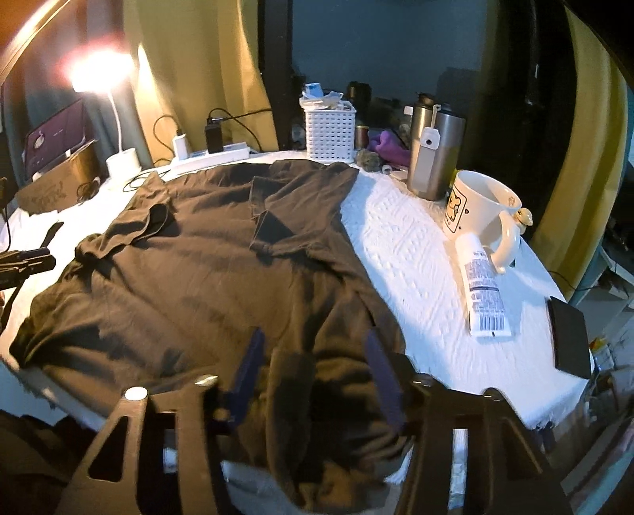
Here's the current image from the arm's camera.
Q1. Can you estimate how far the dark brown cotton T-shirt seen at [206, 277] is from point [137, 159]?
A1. Roughly 53.3cm

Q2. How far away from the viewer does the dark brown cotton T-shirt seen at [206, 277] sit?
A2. Roughly 23.5cm

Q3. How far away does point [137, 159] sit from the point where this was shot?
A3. Roughly 47.4cm

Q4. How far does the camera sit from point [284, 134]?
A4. Roughly 49.7cm

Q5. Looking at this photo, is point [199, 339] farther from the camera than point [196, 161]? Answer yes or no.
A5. No

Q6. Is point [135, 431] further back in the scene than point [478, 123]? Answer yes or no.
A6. No

